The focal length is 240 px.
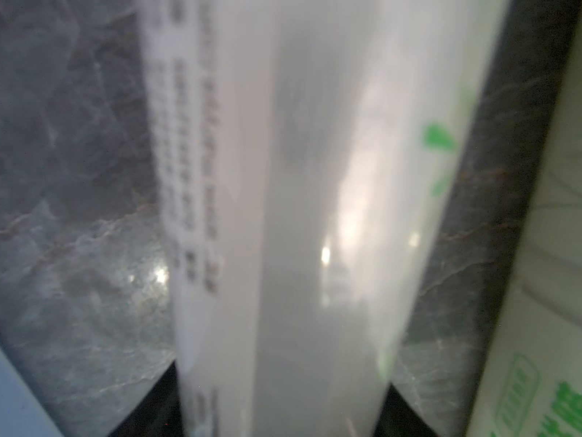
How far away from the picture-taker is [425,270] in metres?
0.089

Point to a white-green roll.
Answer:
(297, 227)

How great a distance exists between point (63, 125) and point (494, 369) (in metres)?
0.167

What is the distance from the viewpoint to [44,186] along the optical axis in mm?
66

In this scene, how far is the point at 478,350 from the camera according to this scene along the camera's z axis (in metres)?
0.105

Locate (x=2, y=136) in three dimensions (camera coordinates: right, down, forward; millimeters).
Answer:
(-80, -21, 60)

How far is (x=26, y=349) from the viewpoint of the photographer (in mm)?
87

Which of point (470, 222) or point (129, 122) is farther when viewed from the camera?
point (470, 222)

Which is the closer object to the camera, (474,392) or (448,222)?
(448,222)

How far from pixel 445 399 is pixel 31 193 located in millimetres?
173

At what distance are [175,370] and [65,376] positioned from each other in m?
0.066

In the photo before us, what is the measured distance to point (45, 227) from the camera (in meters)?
0.071

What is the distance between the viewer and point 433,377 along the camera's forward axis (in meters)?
0.109

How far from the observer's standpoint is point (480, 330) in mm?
101

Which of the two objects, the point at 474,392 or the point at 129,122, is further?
the point at 474,392

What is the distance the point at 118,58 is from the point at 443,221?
0.334ft

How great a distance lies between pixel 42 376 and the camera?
0.093 m

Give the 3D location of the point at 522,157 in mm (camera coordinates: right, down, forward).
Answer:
(66, -16, 77)
